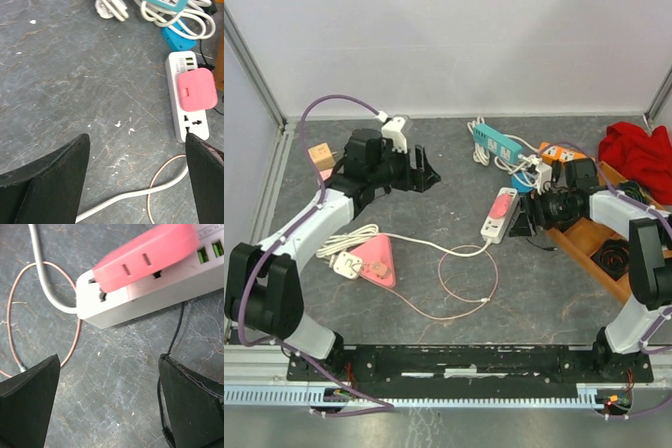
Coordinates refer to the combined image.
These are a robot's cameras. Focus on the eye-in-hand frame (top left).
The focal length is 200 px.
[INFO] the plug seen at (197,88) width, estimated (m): 0.057
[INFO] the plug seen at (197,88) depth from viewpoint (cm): 31.7
